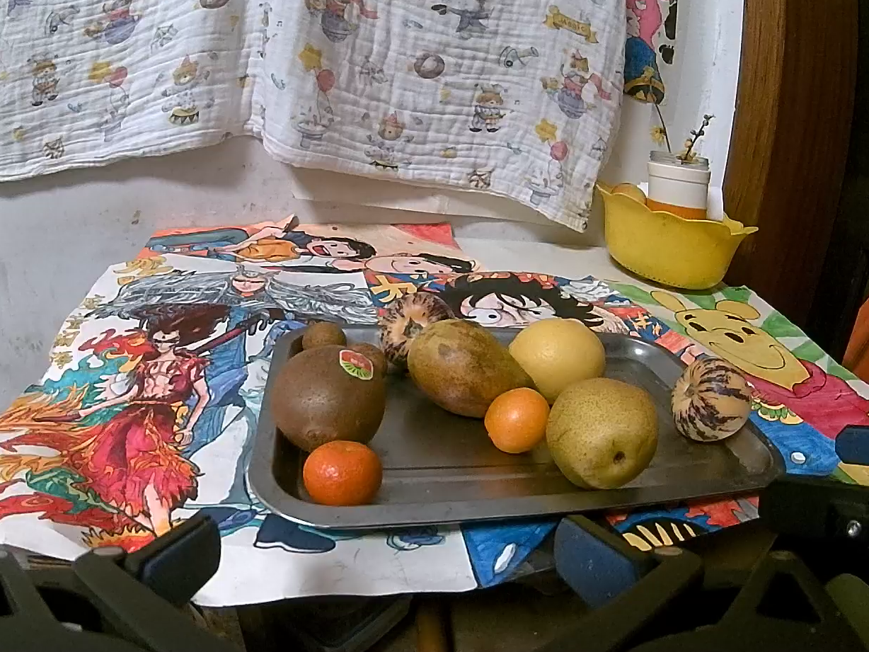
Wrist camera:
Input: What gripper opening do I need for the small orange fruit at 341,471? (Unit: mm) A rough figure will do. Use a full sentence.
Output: A grasp on the small orange fruit at 341,471 requires a jaw opening of about 34 millimetres.
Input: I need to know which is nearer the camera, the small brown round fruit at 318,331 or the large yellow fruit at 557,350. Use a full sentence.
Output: Comparing the small brown round fruit at 318,331 and the large yellow fruit at 557,350, the smaller distance from the camera belongs to the large yellow fruit.
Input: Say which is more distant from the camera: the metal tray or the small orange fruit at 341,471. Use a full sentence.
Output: Between the metal tray and the small orange fruit at 341,471, the more distant from the lens is the metal tray.
